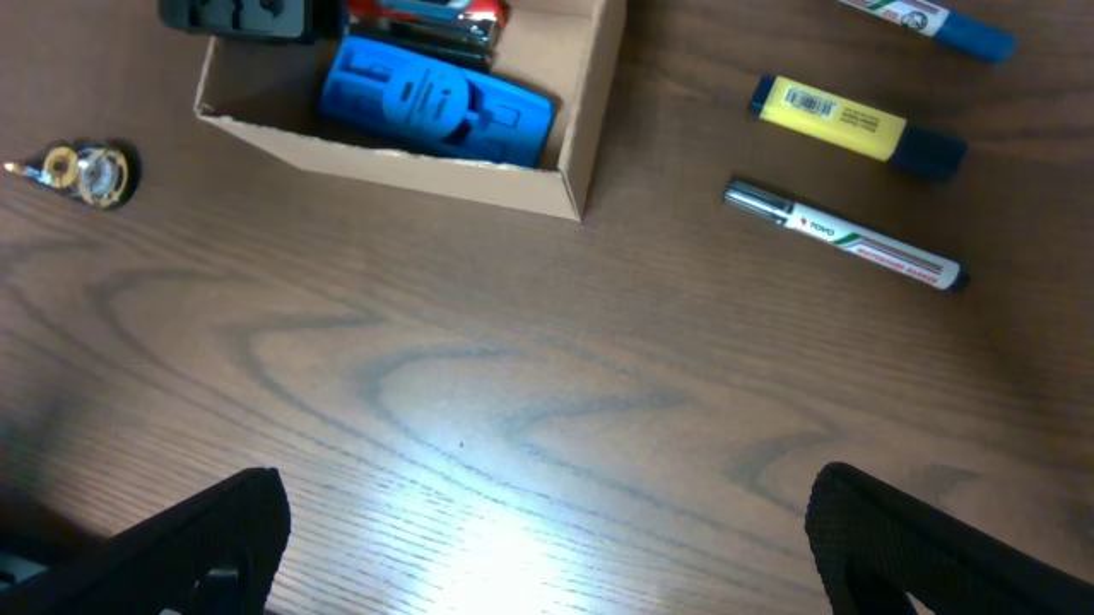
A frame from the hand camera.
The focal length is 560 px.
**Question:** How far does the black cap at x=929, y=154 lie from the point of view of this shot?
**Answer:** 30.1 centimeters

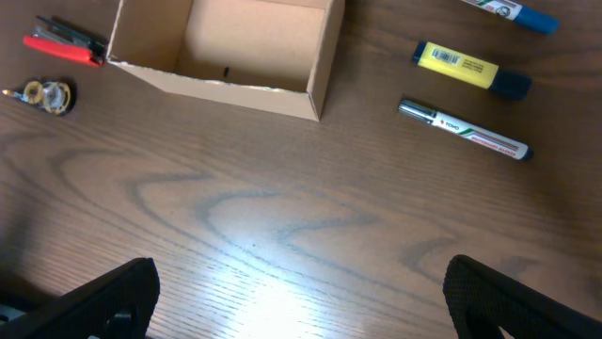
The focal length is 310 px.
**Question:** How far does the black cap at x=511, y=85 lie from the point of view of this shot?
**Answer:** 30.1 centimeters

